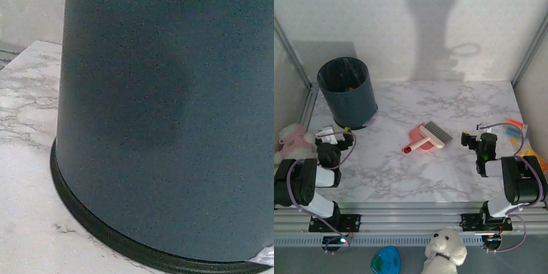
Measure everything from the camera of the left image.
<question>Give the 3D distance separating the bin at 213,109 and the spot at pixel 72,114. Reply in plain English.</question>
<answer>The Euclidean distance from the bin at 213,109 to the spot at pixel 72,114 measures 96 millimeters.</answer>
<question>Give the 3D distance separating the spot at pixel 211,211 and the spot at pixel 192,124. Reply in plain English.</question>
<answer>The Euclidean distance from the spot at pixel 211,211 to the spot at pixel 192,124 measures 57 millimeters.</answer>
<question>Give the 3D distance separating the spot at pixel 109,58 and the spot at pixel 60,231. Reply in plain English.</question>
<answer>The Euclidean distance from the spot at pixel 109,58 to the spot at pixel 60,231 measures 127 millimeters.</answer>
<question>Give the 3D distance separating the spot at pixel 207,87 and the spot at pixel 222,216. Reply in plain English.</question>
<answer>The Euclidean distance from the spot at pixel 207,87 to the spot at pixel 222,216 measures 81 millimeters.</answer>
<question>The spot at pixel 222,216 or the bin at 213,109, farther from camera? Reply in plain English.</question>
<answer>Of the spot at pixel 222,216 and the bin at 213,109, the more distant from the viewpoint is the spot at pixel 222,216.</answer>
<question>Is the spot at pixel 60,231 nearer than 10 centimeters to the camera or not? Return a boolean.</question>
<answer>false</answer>
